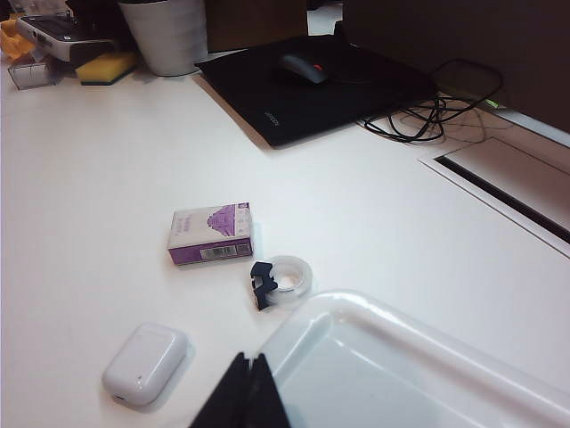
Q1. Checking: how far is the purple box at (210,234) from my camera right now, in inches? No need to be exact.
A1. approximately 14 in

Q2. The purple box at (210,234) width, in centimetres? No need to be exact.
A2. approximately 8 cm

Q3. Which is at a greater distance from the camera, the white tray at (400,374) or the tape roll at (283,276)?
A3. the tape roll

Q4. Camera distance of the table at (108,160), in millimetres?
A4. approximately 543 mm

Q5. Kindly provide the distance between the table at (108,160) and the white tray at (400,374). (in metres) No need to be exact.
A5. approximately 0.45 m

